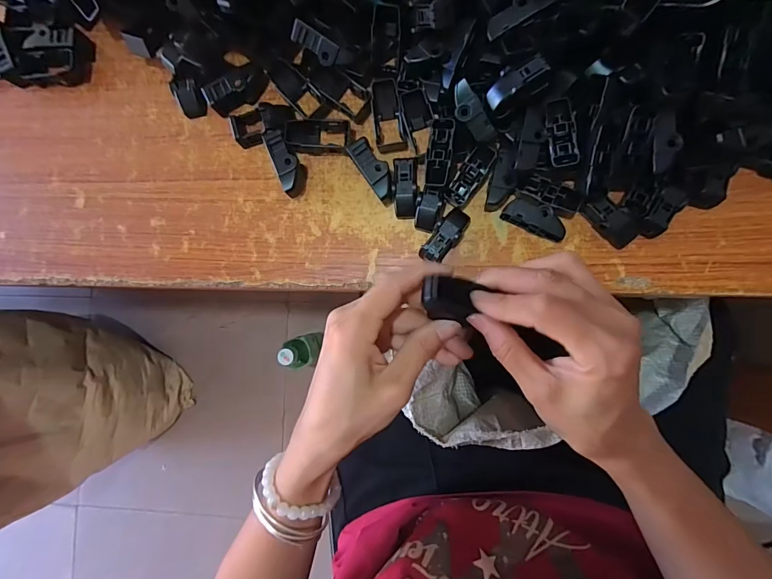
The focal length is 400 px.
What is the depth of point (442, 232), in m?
0.293
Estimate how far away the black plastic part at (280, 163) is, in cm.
31.5
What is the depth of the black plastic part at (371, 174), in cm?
30.9
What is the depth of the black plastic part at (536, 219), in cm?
29.5
